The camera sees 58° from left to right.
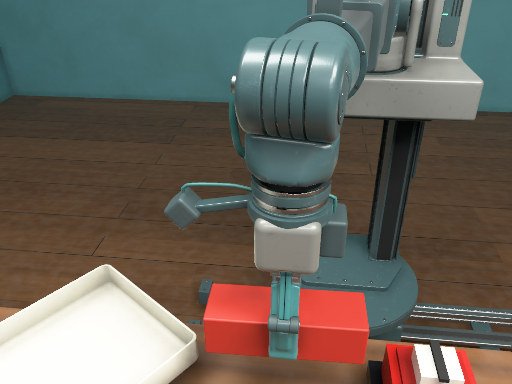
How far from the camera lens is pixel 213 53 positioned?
3331 millimetres

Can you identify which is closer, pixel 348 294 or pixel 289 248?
pixel 289 248

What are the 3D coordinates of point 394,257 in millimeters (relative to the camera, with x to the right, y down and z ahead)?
(433, 205, 1446)

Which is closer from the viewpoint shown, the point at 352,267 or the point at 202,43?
the point at 352,267

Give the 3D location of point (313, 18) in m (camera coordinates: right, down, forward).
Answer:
(0.050, -0.150, 0.401)

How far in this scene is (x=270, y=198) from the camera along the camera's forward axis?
0.346 meters

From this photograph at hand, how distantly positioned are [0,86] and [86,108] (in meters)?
0.732

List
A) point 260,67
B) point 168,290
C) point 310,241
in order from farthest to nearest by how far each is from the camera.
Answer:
point 168,290 → point 310,241 → point 260,67

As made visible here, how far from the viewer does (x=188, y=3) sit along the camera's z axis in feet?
10.432

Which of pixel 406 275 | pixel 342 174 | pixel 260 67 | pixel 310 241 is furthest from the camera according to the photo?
pixel 342 174

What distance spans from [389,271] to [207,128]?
1928 mm

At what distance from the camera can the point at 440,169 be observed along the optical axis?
2.529m

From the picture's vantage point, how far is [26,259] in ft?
6.132

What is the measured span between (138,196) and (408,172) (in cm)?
142.7

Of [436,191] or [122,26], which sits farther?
[122,26]

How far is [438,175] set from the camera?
97.20 inches

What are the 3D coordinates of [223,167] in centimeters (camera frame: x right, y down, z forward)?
(-18.0, -13.6, 256.6)

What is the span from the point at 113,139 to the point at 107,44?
912 mm

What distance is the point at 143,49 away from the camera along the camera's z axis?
337.8 centimetres

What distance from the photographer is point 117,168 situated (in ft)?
8.410

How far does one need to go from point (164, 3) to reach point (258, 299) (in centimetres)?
315.9

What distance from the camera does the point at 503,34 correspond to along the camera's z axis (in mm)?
3038

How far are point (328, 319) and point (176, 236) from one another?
5.364ft
